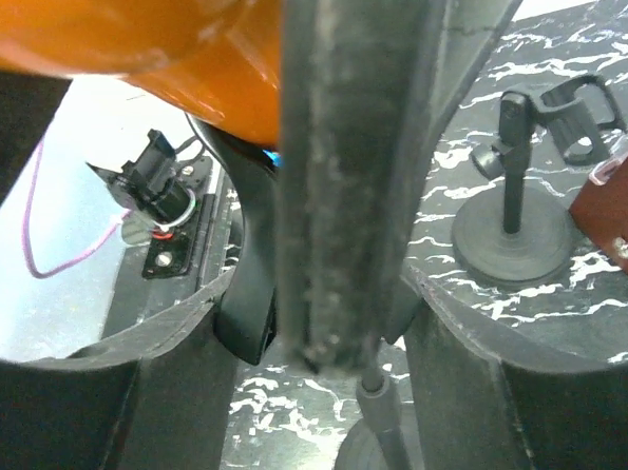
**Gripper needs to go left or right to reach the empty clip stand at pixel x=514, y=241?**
right

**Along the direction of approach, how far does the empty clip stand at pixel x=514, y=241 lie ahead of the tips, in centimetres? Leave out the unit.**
16

